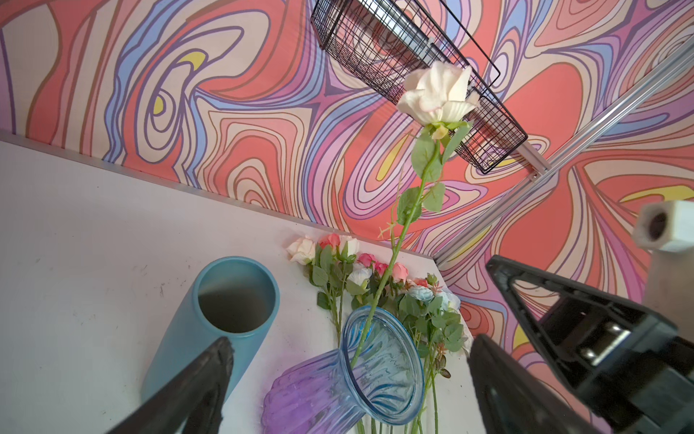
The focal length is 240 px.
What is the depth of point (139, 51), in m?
0.378
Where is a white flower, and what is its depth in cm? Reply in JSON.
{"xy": [432, 100], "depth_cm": 23.0}
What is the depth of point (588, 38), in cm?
52.9
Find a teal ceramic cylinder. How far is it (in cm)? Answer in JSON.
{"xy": [235, 290], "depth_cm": 24.2}
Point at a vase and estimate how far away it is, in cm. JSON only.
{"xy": [321, 395], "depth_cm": 26.1}
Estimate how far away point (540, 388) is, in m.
0.064
